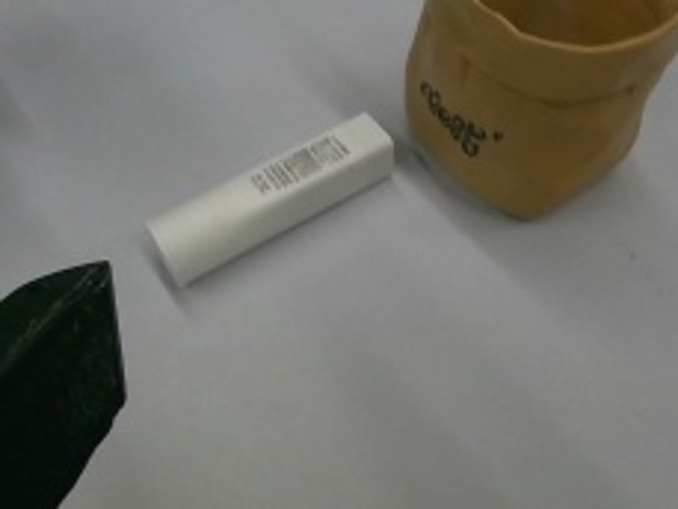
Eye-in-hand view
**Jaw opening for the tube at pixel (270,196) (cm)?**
2.3 centimetres

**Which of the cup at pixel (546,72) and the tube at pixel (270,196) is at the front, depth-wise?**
the cup

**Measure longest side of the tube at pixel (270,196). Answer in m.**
0.086 metres

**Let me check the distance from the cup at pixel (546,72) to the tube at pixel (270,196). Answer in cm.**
9.4 centimetres

